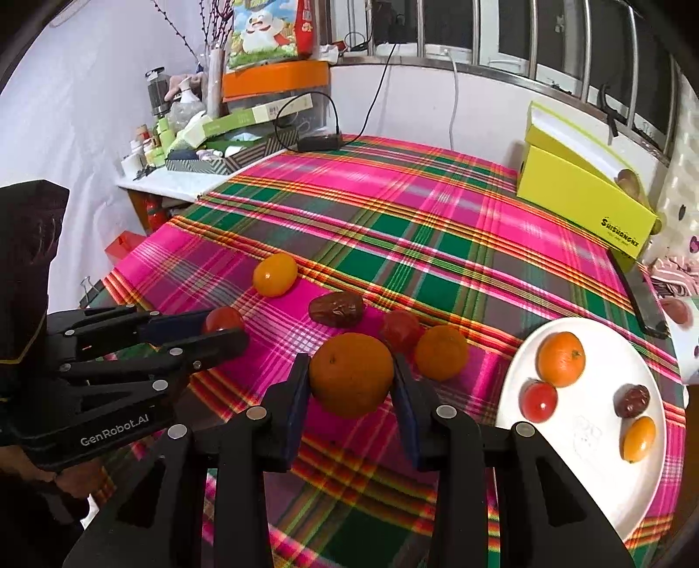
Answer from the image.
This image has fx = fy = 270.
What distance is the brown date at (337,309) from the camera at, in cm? The depth is 18.8 centimeters.
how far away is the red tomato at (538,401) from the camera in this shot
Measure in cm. Close to 12.6 centimeters.
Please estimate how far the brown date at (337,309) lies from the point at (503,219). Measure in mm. Roughly 265 millimeters in a straight line.
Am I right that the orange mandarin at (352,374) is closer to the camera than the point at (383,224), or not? Yep
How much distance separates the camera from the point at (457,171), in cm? About 42.2 centimeters from the camera.
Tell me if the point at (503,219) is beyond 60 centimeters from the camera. Nope
